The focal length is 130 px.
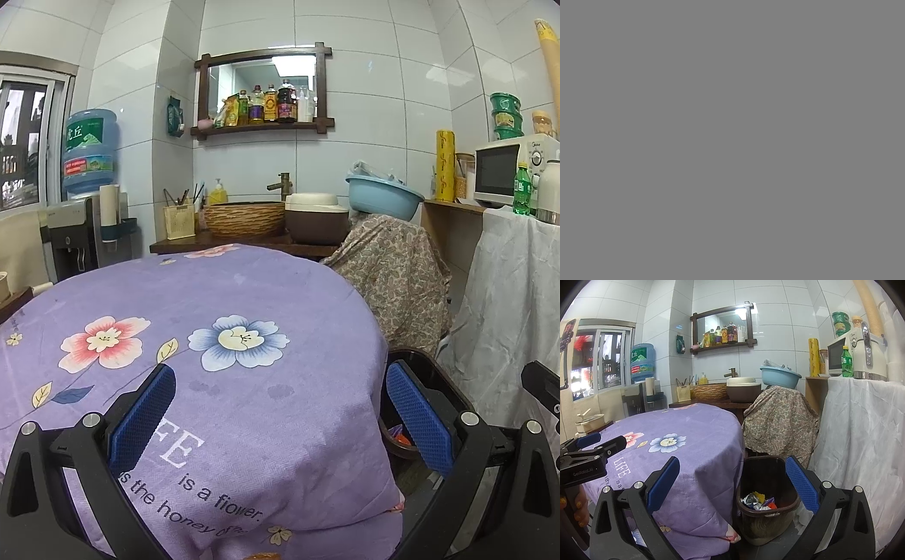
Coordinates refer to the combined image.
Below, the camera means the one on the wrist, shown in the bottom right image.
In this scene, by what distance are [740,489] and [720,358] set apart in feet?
4.317

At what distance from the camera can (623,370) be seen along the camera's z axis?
1005 millimetres

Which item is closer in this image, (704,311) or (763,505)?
(763,505)

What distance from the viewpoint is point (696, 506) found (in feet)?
0.767

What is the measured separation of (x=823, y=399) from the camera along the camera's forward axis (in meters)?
1.073

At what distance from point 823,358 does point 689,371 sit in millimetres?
1395

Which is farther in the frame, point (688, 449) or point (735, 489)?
point (735, 489)

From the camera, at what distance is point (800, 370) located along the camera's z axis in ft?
3.750

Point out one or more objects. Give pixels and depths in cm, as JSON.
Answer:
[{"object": "purple flowered cloth", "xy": [693, 452], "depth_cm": 33.4}, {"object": "dark trash bin", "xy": [767, 514], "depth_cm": 29.5}]

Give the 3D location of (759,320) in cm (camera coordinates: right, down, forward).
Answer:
(28.4, -103.9, 109.4)

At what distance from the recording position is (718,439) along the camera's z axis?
40.7 cm

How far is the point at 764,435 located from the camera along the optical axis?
0.951 meters

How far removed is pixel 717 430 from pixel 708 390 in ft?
2.138

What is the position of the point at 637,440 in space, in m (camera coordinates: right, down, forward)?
(-0.348, 0.080, 0.391)

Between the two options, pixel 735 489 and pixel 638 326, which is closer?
pixel 735 489

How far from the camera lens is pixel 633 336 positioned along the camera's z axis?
0.983 metres

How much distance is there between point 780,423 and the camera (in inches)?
35.03

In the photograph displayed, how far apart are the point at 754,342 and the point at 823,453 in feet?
3.819
